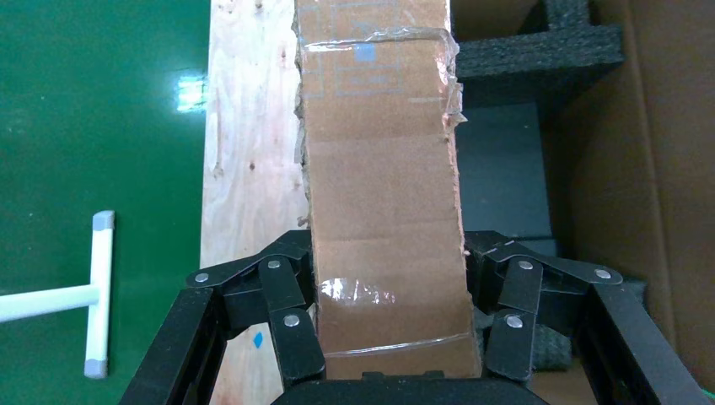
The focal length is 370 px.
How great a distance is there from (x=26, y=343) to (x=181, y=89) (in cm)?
85.1

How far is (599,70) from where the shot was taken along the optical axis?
343 millimetres

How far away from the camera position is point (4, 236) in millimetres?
1052

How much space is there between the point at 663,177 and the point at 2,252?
4.907 ft

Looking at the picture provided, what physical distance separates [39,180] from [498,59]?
49.32 inches

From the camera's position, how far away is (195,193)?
95.5 centimetres

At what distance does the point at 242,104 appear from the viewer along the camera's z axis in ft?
3.005

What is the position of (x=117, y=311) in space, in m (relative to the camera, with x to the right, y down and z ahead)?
(-0.657, 0.286, 0.993)

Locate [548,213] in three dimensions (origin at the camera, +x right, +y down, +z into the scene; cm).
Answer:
(21.4, 0.7, 41.1)

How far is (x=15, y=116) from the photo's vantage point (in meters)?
1.048

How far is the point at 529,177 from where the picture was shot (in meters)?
0.418

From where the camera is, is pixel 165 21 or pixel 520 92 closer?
pixel 520 92

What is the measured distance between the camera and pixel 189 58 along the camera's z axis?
960 mm

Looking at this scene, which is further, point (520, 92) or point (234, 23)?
point (234, 23)

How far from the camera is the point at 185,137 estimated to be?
3.149 feet

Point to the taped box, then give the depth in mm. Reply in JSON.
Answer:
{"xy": [383, 194], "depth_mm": 122}

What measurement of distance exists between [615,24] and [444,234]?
0.341 m
